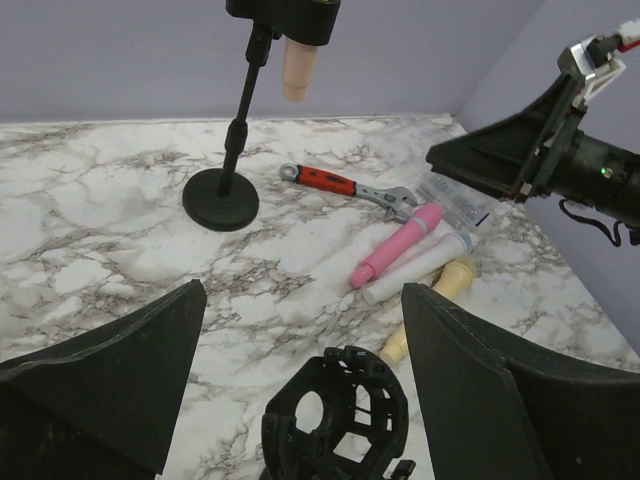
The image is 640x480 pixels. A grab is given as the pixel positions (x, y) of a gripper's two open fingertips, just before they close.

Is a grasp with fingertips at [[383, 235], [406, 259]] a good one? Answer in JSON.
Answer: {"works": true}

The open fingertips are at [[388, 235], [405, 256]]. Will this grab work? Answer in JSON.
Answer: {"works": true}

